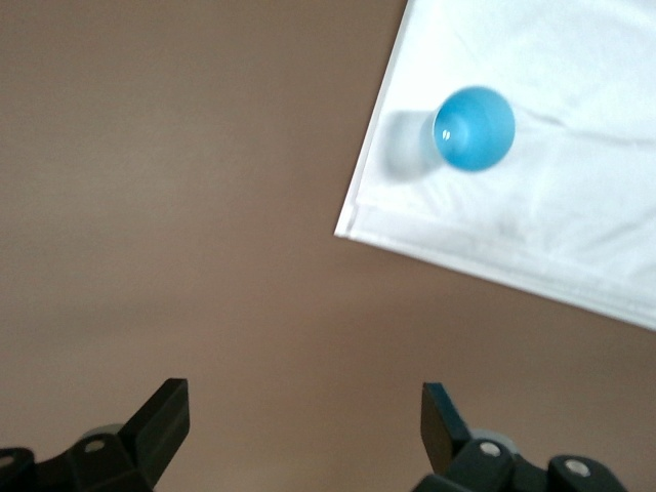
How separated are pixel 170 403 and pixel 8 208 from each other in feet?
1.40

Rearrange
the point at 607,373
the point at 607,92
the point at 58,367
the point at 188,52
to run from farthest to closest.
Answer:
the point at 607,373 > the point at 58,367 > the point at 607,92 > the point at 188,52

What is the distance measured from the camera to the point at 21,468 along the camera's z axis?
9.7cm

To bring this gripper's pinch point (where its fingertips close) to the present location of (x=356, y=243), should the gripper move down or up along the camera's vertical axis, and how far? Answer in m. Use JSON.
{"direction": "up", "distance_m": 0.070}

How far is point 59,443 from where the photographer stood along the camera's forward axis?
0.49 m

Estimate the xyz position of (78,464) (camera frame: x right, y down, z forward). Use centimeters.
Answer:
(-6.4, 5.4, 9.9)

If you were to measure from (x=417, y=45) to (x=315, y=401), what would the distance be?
0.42m

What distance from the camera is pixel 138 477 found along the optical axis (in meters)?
0.09

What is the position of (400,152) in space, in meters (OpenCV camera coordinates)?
(0.076, -0.108, 0.436)

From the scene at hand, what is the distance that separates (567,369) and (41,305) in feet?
2.10

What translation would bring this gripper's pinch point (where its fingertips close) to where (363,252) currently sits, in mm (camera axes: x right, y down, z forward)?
(47, -60, 294)

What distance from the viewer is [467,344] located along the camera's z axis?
0.49 metres

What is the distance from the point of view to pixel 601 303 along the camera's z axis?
1.577 ft

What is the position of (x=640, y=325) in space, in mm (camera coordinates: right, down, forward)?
(387, 94, 494)

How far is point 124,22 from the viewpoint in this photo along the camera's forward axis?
0.40 metres

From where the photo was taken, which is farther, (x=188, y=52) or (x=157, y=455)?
(x=188, y=52)

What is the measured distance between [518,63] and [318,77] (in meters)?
0.22

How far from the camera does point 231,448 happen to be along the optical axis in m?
0.50

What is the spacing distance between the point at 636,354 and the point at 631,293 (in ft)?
0.28

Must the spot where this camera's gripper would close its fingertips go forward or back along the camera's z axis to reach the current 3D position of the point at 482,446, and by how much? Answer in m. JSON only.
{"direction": "back", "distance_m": 0.056}

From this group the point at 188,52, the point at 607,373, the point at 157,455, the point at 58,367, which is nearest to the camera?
the point at 157,455

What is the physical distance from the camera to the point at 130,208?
43.5 cm

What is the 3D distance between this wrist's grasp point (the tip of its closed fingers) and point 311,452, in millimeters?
396

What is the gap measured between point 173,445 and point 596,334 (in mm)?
527

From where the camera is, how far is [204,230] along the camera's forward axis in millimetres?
444

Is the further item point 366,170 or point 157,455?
point 366,170

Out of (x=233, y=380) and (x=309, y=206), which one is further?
(x=233, y=380)
